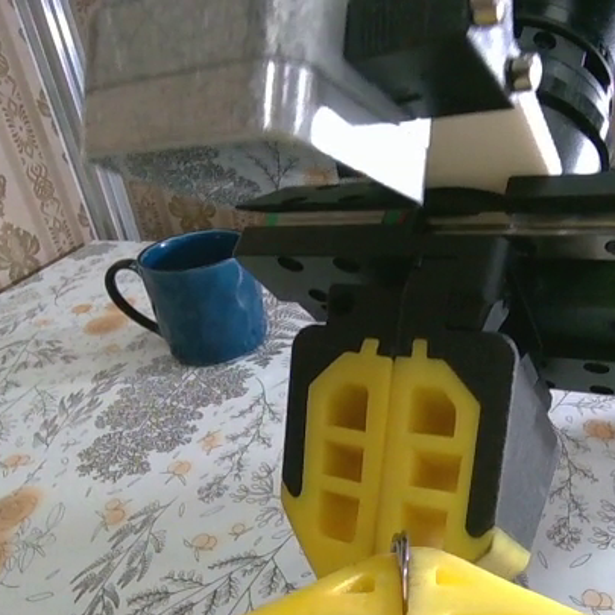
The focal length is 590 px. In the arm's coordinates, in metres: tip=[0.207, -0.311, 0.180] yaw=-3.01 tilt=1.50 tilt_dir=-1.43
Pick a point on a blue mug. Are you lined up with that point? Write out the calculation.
Blue mug: at (205, 299)
Where the gripper would land if it went straight down: below the image
Offset right in the image ~ -0.154 m
Offset up in the image ~ 0.339 m
Image right, in the arm's axes = (cos(yaw), sin(yaw)) = (cos(-3.01), sin(-3.01)) = (-0.991, -0.131)
Image up, in the arm's axes = (-sin(yaw), cos(yaw)) = (0.131, -0.991)
Move = offset right * image right + offset up * image up = -0.154 * (-0.991, -0.131) + 0.339 * (0.131, -0.991) = (0.197, -0.316) m
New position = tip + move = (0.207, -0.311) + (0.197, -0.316) = (0.404, -0.627) m
Distance to move = sqrt(0.197**2 + (-0.316)**2) = 0.372 m
Lined up (within 0.02 m)? 0.372 >= 0.02, so no
